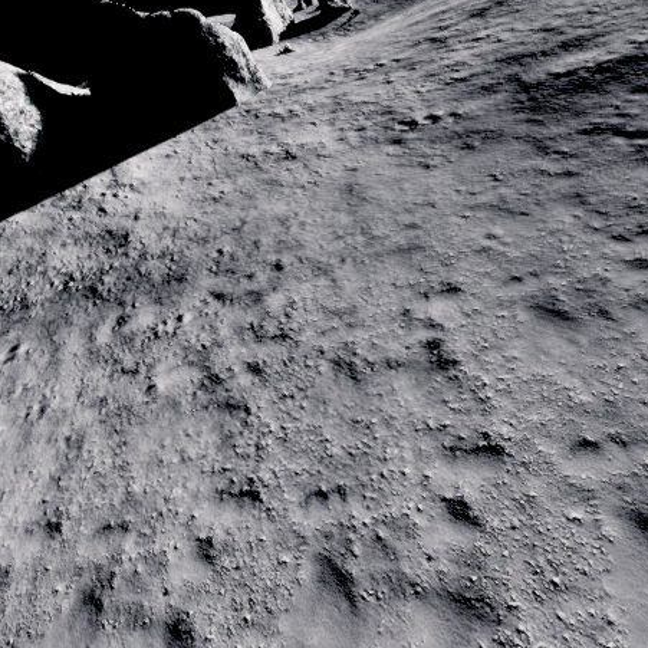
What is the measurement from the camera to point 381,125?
63.0 feet

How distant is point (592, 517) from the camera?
5551 millimetres

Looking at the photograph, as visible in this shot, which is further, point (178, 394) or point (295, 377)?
point (178, 394)

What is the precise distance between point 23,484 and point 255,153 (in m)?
16.9

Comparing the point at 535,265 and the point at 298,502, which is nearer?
the point at 298,502

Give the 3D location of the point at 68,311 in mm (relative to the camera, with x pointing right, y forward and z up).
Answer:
(-8610, 16288, 433)

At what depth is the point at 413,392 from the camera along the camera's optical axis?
8.25 metres

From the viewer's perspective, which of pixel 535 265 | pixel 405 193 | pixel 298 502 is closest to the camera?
pixel 298 502

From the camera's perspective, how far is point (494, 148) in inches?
547

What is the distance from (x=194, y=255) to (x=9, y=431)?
24.6ft

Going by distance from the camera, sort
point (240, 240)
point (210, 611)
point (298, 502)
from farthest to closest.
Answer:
1. point (240, 240)
2. point (298, 502)
3. point (210, 611)

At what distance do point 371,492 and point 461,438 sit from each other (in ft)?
5.43

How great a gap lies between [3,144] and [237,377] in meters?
22.2

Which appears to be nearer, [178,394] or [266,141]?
[178,394]

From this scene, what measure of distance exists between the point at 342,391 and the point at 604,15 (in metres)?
20.0

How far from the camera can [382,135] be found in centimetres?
1831

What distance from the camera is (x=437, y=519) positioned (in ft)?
20.9

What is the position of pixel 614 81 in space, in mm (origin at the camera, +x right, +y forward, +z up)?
(9152, 13889, 7636)

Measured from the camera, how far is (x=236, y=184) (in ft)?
65.8

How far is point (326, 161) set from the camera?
60.7ft

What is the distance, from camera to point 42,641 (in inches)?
291

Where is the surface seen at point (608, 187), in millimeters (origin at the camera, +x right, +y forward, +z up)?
(6630, 10255, 3172)

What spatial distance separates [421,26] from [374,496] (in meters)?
33.4
